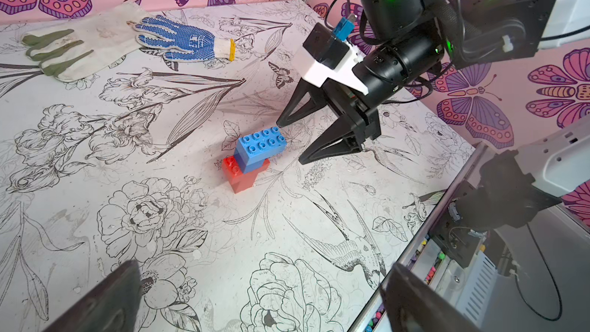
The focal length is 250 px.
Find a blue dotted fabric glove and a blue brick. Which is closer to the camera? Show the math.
Blue dotted fabric glove: at (188, 43), depth ≈ 57.2 cm
Blue brick: at (262, 144), depth ≈ 33.6 cm
Depths: 33.6 < 57.2
Answer: blue brick
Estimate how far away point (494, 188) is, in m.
0.403
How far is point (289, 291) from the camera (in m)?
0.328
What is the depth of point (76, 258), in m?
0.286
